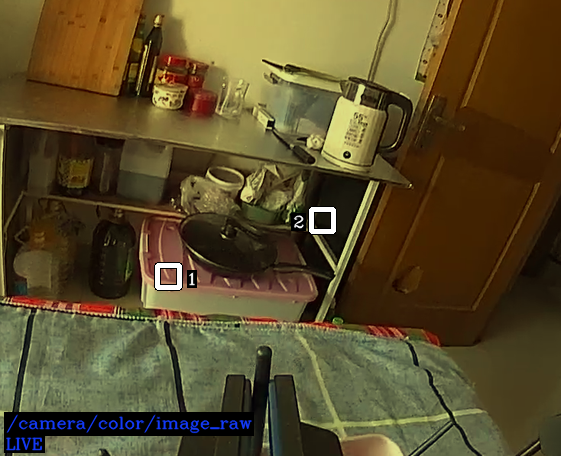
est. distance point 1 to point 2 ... 0.6 m
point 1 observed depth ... 1.3 m
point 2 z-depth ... 1.7 m
